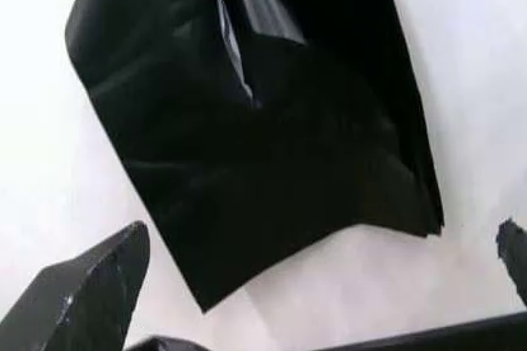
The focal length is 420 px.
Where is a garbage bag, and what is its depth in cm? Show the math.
Pixel: (182, 50)
Endpoints: (106, 130), (401, 33)
Apparent size = sqrt((401 - 106)^2 + (130 - 33)^2) = 311 px
Physical size: about 28.4 cm
Depth = focal length * physical size / apparent size = 420 * 28.4 / 311 = 38.4 cm
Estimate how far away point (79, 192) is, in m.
0.573
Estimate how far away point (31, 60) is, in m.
0.488
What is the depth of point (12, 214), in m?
0.617
